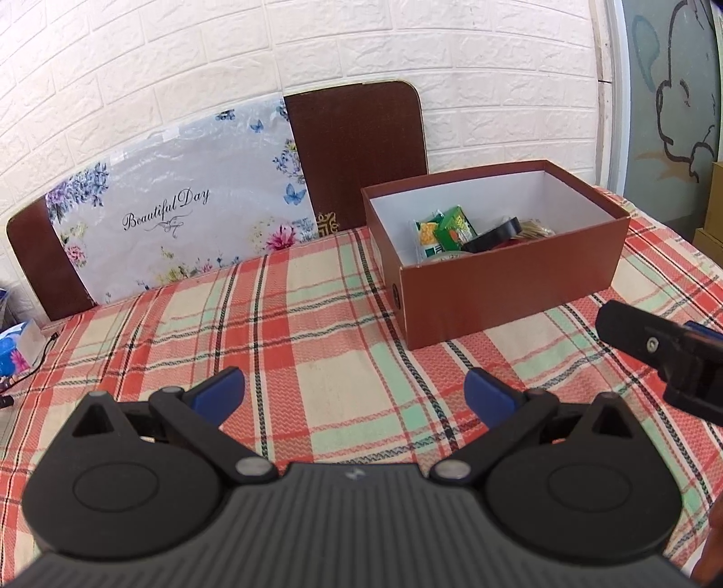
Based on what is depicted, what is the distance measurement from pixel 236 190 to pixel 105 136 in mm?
251

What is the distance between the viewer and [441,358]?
0.30 meters

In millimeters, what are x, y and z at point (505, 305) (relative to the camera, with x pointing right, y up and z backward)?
(146, -12, -299)

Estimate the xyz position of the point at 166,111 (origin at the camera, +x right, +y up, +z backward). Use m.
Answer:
(-0.278, 0.269, -0.396)

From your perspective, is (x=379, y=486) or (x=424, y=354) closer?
(x=379, y=486)

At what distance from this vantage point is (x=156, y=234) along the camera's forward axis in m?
0.47

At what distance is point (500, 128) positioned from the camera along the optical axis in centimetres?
51.3

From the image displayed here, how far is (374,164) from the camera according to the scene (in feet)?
1.61

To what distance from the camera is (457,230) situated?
15.23 inches

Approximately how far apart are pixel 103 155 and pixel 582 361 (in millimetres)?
685

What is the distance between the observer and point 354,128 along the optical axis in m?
0.46

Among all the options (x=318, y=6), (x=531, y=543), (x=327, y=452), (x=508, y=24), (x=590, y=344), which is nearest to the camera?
(x=531, y=543)

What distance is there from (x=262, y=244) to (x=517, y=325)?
39.2cm

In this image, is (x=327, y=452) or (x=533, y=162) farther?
(x=533, y=162)

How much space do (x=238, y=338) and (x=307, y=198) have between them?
245 millimetres

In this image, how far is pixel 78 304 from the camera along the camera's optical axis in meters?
0.50

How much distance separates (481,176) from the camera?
394mm
